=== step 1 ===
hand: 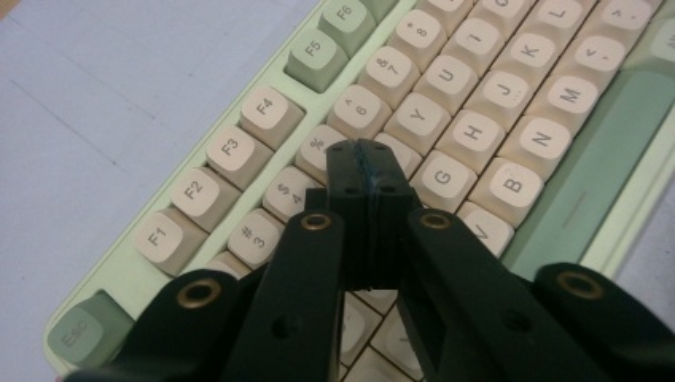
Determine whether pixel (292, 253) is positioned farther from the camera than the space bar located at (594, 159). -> Nope.
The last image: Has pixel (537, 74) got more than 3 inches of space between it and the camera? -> Yep.
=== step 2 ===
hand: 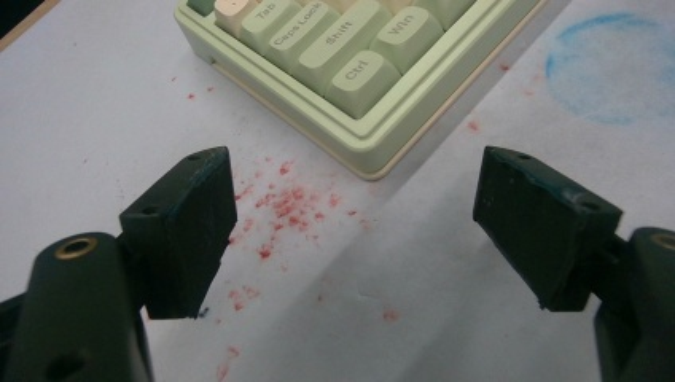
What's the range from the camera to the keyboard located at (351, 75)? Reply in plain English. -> 4.7 inches from the camera.
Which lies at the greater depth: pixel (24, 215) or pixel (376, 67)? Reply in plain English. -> Pixel (24, 215) is deeper.
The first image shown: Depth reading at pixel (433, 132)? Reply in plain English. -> It's about 4.7 inches away.
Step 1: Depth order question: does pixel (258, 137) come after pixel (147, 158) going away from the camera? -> Nope.
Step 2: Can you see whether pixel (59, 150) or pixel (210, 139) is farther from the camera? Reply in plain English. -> The farther one is pixel (59, 150).
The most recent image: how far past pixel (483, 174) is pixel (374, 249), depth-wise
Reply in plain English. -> Looks like 0.9 inches.
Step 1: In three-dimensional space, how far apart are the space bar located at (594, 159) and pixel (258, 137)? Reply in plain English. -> Best guess: 4.4 inches.
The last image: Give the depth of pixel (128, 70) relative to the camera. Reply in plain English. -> Depth: 8.6 inches.
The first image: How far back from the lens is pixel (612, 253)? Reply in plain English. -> Somewhere near 4.2 inches.
